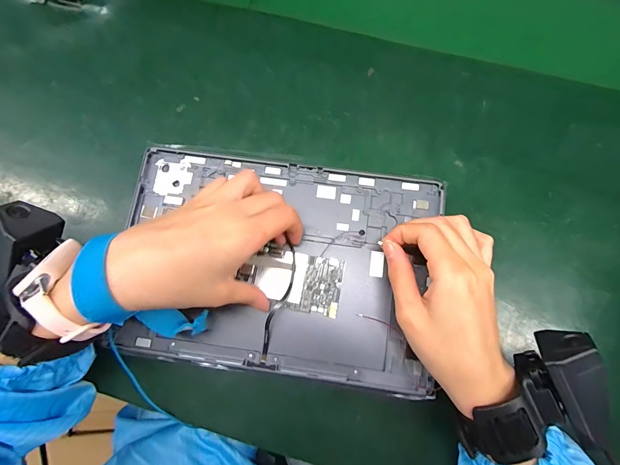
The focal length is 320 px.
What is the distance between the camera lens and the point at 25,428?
217mm

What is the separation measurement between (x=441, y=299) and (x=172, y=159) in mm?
243

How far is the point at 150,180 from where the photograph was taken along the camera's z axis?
279 millimetres

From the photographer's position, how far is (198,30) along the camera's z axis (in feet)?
1.122

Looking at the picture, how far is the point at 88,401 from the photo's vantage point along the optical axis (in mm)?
259

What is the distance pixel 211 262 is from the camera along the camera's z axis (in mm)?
192

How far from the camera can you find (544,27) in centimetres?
44.5

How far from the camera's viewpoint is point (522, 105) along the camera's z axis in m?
0.307

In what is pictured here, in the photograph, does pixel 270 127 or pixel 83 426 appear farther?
pixel 83 426

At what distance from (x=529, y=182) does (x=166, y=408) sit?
1.221ft

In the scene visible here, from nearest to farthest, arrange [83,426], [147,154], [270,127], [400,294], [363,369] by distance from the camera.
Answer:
[400,294], [363,369], [147,154], [270,127], [83,426]

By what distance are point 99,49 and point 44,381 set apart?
1.039 feet

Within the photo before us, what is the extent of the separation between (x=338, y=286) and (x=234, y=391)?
12.6cm

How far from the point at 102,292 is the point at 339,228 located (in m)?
0.169

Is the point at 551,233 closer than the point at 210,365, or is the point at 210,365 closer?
the point at 210,365

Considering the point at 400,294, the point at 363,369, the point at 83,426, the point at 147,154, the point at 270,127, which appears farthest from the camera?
the point at 83,426

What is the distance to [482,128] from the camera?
30.8 centimetres

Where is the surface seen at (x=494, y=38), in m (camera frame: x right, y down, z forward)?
(0.276, -0.290, 0.483)

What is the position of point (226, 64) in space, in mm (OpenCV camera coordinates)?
(-87, -173, 335)

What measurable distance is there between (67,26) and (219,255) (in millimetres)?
344

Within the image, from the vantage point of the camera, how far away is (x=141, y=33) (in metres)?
0.342

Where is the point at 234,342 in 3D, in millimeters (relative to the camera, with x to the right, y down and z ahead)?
(-58, 85, 249)

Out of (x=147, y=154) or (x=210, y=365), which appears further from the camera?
(x=147, y=154)
